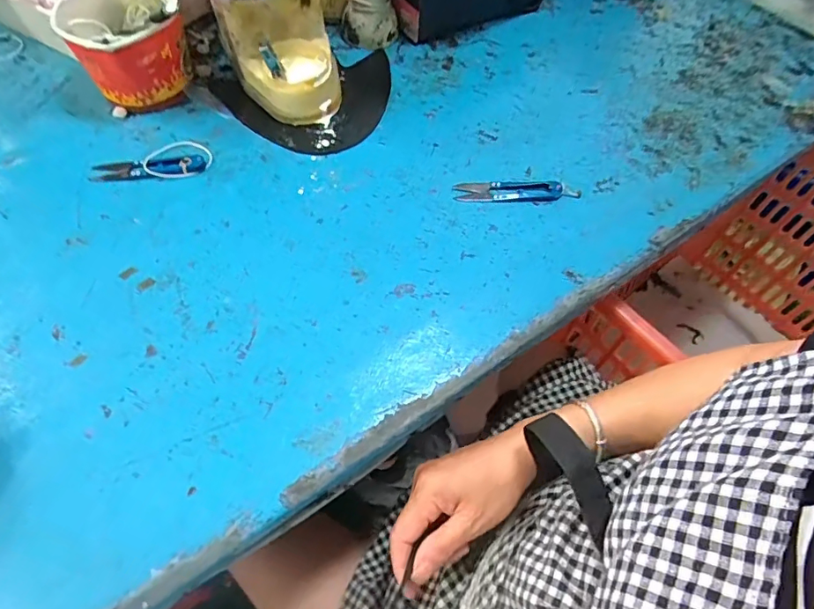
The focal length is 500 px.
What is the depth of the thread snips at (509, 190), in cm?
49.4
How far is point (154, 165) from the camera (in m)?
0.485
